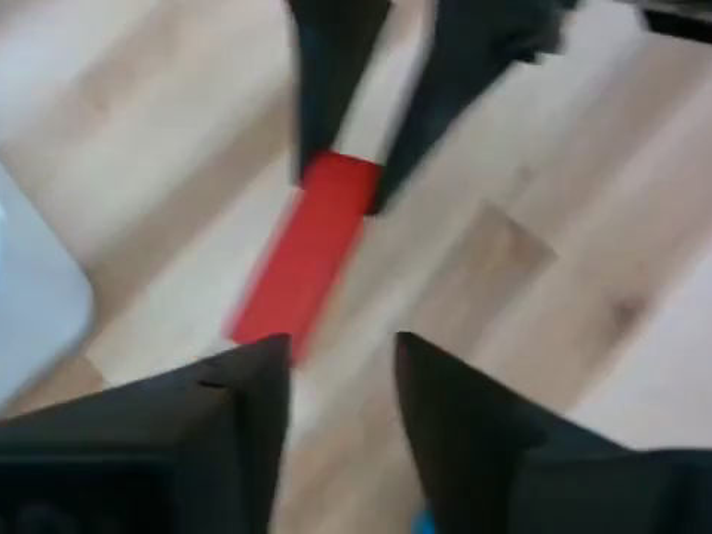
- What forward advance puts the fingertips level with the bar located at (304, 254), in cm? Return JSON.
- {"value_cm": 5.1}
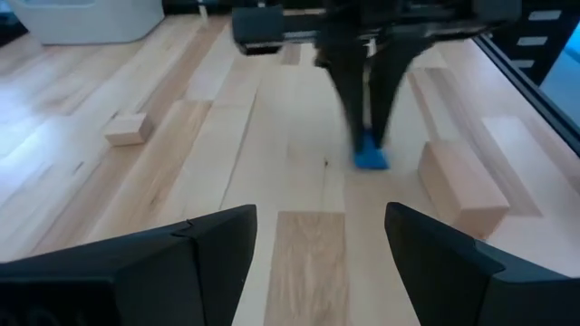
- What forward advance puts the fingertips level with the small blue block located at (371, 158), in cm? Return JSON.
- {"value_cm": 12.1}
